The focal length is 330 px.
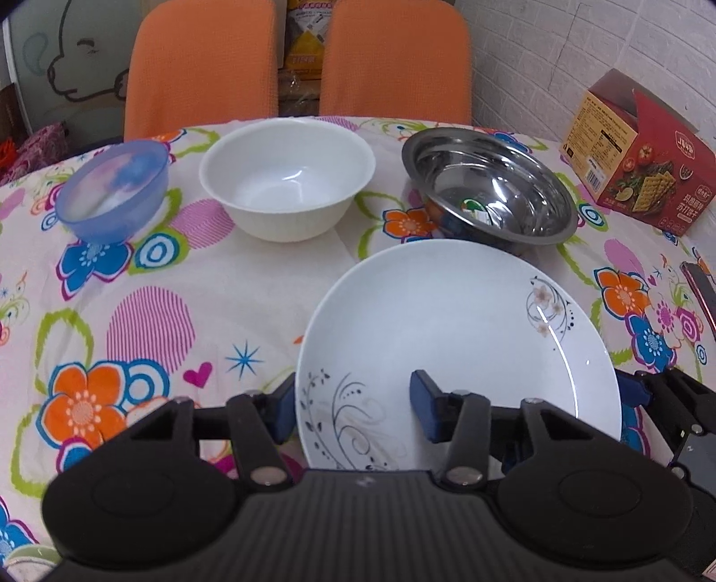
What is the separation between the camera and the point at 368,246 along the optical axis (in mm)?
227

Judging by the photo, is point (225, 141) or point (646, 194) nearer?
point (225, 141)

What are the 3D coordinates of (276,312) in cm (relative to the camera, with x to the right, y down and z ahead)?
(-5.4, 0.9, 18.8)

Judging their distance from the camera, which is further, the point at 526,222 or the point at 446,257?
the point at 526,222

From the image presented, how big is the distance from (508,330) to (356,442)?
10.9 cm

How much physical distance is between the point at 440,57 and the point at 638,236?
622 mm

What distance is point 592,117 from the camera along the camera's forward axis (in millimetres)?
311

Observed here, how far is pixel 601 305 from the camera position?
0.233 m

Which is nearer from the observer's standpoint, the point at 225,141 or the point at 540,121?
the point at 225,141

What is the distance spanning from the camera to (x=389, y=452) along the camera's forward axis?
0.455 ft

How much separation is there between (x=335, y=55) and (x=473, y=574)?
80.5 centimetres

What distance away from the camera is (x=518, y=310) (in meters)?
0.188

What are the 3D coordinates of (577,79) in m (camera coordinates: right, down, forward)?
(0.453, -0.476, 0.503)

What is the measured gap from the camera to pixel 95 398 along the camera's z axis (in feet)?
0.446

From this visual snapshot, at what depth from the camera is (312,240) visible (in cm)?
22.3

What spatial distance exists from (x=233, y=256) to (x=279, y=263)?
0.033 m

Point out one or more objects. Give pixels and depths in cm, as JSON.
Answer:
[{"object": "flowered tablecloth", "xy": [148, 313], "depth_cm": 17.2}, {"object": "white plate", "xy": [448, 340], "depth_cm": 17.9}, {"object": "steel bowl", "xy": [488, 188], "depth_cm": 26.2}, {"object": "cracker box", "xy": [636, 156], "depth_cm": 26.2}]

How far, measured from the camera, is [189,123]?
1.966 ft
